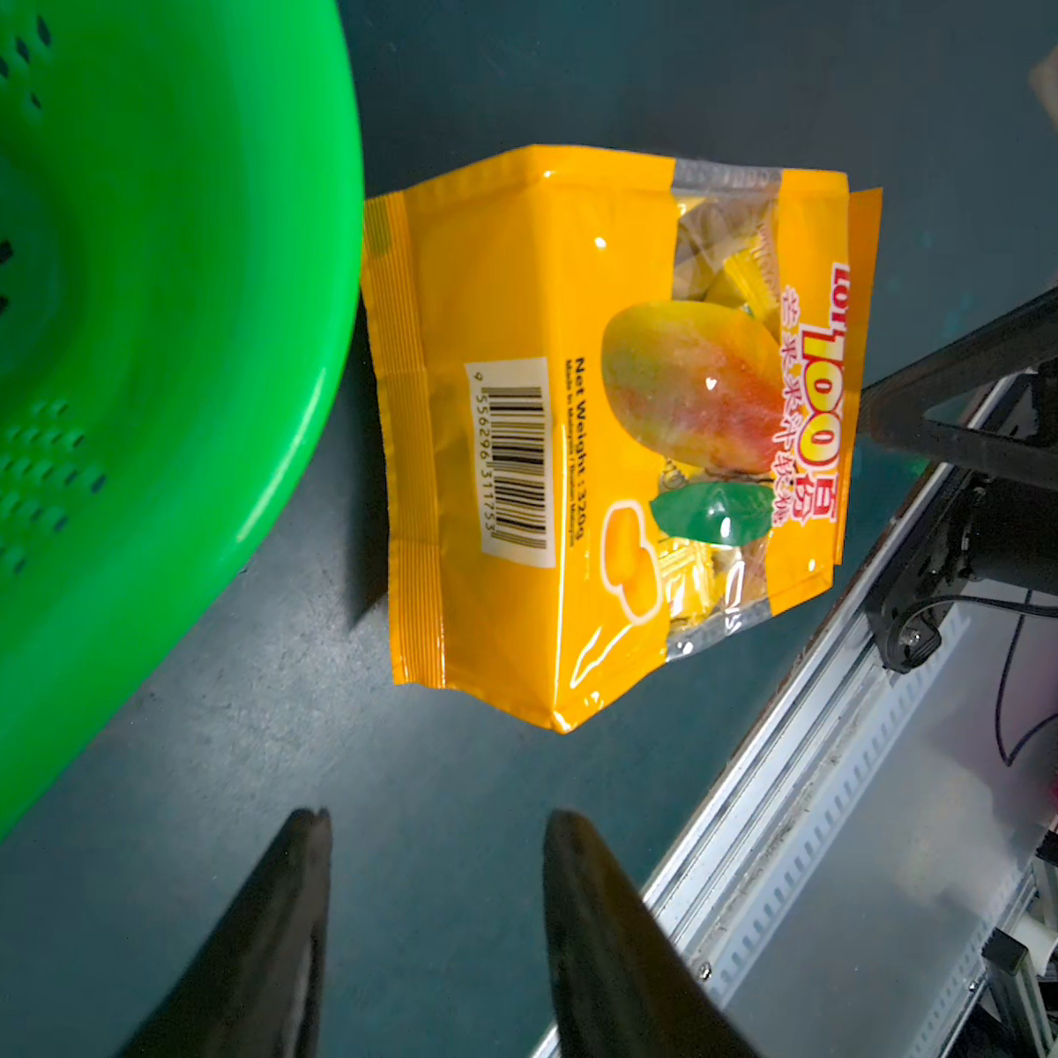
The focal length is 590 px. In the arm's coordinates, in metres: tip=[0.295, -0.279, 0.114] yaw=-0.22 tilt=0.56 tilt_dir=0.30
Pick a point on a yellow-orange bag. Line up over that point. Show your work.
Yellow-orange bag: pixel (616, 310)
Going straight down, the gripper lands at: (283, 628)
Error right in the image ~ 0.062 m
Error up in the image ~ 0.085 m
Image right, in the arm's axes = (cos(yaw), sin(yaw)) = (cos(-0.22), sin(-0.22)) = (0.976, -0.218)
Image up, in the arm's axes = (-sin(yaw), cos(yaw)) = (0.218, 0.976)
Move = error right * image right + error up * image up = 0.062 * (0.976, -0.218) + 0.085 * (0.218, 0.976) = (0.079, 0.069) m
Goal = tip + move = (0.295, -0.279) + (0.079, 0.069) = (0.374, -0.210) m
Length of the move = sqrt(0.079**2 + 0.069**2) = 0.105 m
Already lined up (within 0.02 m)? 0.105 >= 0.02, so no
